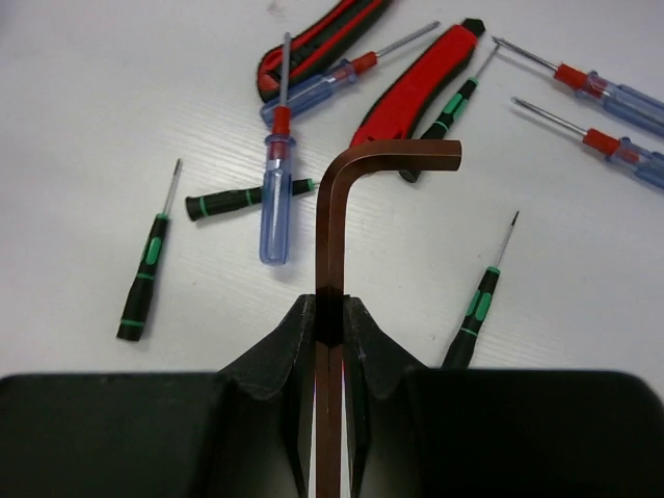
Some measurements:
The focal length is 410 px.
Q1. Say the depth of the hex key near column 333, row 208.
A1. 133 mm or so.

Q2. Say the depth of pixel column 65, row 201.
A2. 329 mm or so.

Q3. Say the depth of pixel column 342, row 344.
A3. 139 mm or so.

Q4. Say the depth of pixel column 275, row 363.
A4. 84 mm or so.

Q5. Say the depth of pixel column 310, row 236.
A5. 310 mm or so.

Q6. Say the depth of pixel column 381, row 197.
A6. 313 mm or so.

